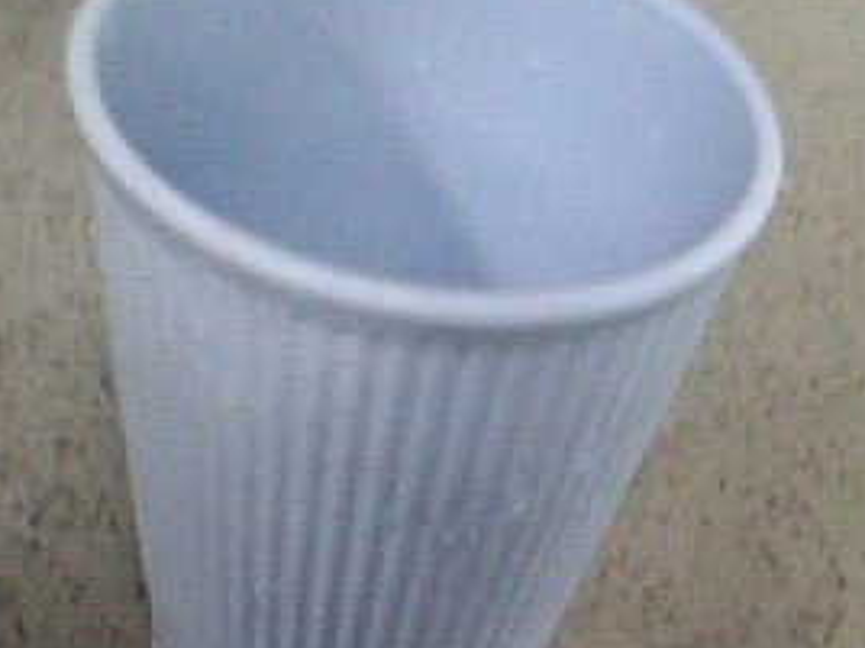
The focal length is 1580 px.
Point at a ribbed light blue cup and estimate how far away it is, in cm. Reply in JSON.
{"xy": [437, 178], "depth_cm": 23.3}
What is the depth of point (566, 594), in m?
0.218
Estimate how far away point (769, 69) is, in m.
0.419
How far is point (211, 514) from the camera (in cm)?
18.8
